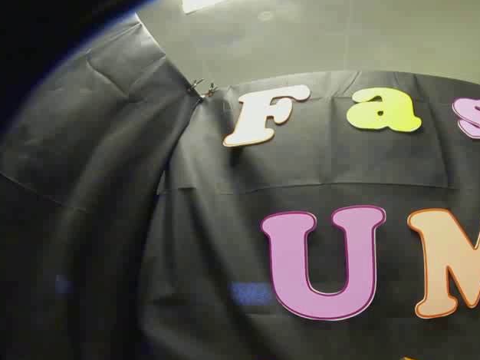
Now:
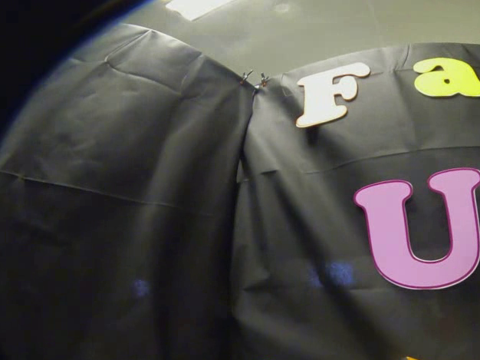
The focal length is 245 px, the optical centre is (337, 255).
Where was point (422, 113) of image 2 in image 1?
[344, 144]
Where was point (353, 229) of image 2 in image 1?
[257, 255]
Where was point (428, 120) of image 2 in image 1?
[348, 152]
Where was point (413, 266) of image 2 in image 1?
[310, 297]
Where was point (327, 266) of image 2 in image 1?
[230, 289]
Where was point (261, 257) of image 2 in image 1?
[169, 273]
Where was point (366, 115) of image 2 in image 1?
[291, 141]
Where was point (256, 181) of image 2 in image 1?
[173, 196]
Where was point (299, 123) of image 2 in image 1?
[226, 141]
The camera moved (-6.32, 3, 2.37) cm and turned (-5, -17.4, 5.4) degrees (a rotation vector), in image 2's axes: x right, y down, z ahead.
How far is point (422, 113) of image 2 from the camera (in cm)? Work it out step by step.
Same point in image 1: (344, 144)
Lens distortion: too large to triangulate
Estimated depth ≈ 53.3 cm
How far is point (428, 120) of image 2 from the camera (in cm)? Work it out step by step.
Same point in image 1: (348, 152)
Lens distortion: too large to triangulate
Estimated depth ≈ 52.8 cm
